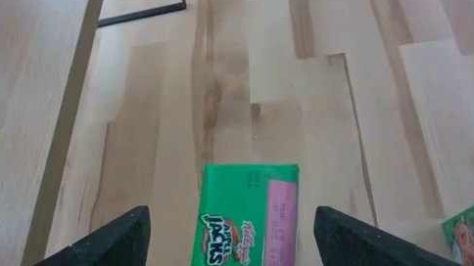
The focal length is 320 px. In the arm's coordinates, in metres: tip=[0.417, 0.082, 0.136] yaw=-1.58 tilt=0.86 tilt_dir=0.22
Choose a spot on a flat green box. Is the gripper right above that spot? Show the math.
Flat green box: pixel (244, 247)
Spot straight below the gripper: (240, 230)
Offset right in the image ~ 0.001 m
Offset up in the image ~ -0.007 m
Image right, in the arm's axes = (cos(yaw), sin(yaw)) = (cos(-1.58), sin(-1.58)) = (-0.009, -1.000)
Image up, in the arm's axes = (-sin(yaw), cos(yaw)) = (1.000, -0.009)
Move = offset right * image right + offset up * image up = 0.001 * (-0.009, -1.000) + (-0.007) * (1.000, -0.009) = (-0.007, -0.001) m
Target = tip + move = (0.417, 0.082) + (-0.007, -0.001) = (0.410, 0.081) m
Length of the move = sqrt((-0.007)**2 + (-0.001)**2) = 0.007 m
Lined up (within 0.02 m)? 0.007 < 0.02, so yes
